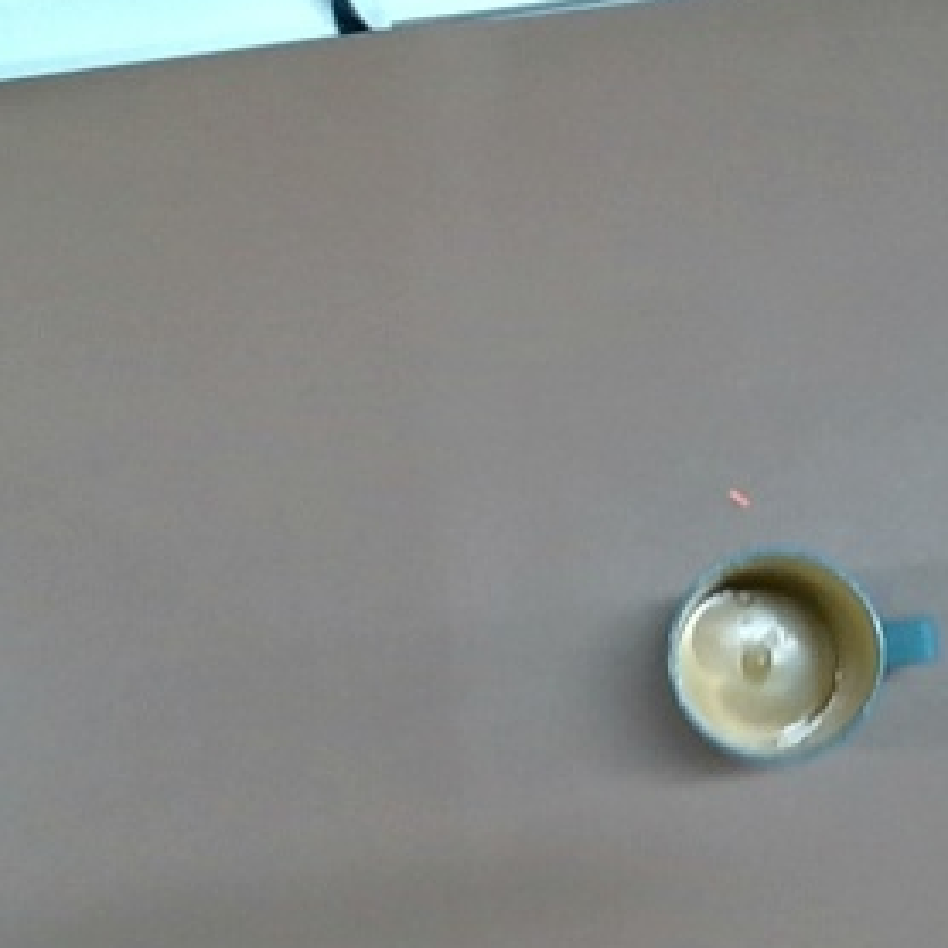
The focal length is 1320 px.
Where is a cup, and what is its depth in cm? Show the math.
Pixel: (786, 653)
Edges: (693, 727), (854, 585)
Size in pixels = √((854 − 693)² + (727 − 585)²) = 215 px
Physical size ≈ 9.4 cm
Distance from the camera = focal length × physical size ÷ size in pixels = 1320 × 9.4 ÷ 215 = 57.7 cm
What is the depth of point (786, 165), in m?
0.607
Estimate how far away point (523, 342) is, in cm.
60.9
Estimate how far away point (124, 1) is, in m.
0.615
